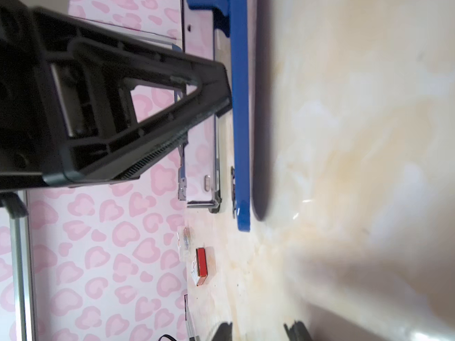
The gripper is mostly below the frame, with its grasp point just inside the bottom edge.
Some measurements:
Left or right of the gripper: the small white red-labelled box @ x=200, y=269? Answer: Left.
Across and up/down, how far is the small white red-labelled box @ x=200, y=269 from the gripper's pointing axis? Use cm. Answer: Left: 8.1cm, then down: 14.0cm.
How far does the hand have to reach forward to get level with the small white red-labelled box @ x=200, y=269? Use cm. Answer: Around 19.5cm.
